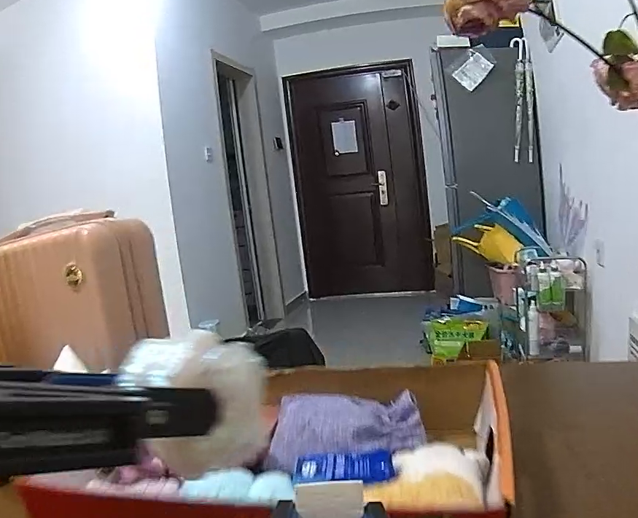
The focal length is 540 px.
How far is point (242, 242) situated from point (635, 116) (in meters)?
3.037

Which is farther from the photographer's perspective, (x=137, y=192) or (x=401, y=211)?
(x=401, y=211)

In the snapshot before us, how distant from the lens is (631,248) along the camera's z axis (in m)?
1.387

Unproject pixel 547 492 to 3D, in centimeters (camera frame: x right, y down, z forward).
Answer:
(16.9, 16.4, 34.5)

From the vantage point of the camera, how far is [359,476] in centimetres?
35.6

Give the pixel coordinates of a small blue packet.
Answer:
(343, 468)

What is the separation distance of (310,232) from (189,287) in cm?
214.7

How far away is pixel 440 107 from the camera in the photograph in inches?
116.65

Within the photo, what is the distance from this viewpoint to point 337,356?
3.243 metres

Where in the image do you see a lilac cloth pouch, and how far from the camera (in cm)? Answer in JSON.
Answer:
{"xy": [343, 426], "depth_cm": 42.5}

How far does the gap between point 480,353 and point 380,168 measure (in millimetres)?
2866

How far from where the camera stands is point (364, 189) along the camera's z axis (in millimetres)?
4857

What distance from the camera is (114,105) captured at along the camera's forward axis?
9.508 feet

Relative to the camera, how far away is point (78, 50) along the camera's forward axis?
2.909m

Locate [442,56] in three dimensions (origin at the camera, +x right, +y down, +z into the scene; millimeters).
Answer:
(682, -1189, 2911)

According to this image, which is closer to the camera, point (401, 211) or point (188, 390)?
point (188, 390)

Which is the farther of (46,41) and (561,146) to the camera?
(46,41)

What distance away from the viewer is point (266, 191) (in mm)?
4373

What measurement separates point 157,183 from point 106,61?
2.778 feet
